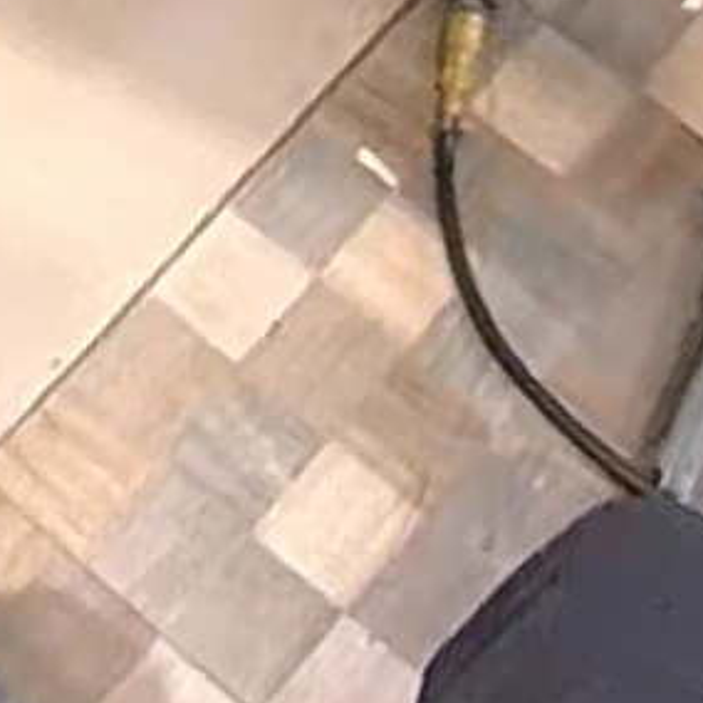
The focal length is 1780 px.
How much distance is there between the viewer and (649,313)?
96.9 cm

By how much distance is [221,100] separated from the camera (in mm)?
1035

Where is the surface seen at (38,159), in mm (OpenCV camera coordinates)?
(-181, -111, 1038)

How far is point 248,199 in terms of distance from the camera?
0.992 meters

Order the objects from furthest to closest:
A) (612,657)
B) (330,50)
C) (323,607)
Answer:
(330,50) > (323,607) > (612,657)

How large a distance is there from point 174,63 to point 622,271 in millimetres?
288

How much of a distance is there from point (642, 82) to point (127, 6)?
0.304 metres

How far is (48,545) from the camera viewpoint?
0.927 m

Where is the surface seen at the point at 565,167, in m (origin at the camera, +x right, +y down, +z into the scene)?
(0.120, -0.104, 0.996)

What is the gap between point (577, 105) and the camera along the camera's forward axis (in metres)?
1.004

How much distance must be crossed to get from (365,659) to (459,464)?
113mm

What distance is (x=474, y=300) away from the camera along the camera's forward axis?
0.969 metres

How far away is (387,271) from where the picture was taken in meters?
0.977

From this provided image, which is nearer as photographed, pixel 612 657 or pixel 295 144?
pixel 612 657

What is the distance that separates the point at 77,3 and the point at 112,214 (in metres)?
0.127

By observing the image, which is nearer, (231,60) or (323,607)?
(323,607)

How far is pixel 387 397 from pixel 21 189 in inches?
10.00

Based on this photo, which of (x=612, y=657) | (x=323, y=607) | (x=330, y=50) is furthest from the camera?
(x=330, y=50)

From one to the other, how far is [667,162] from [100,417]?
345mm

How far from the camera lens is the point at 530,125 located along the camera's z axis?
100.0 cm

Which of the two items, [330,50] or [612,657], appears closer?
[612,657]

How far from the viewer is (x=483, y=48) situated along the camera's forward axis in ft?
3.283

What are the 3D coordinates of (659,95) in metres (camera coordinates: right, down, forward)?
(0.175, -0.146, 1.005)
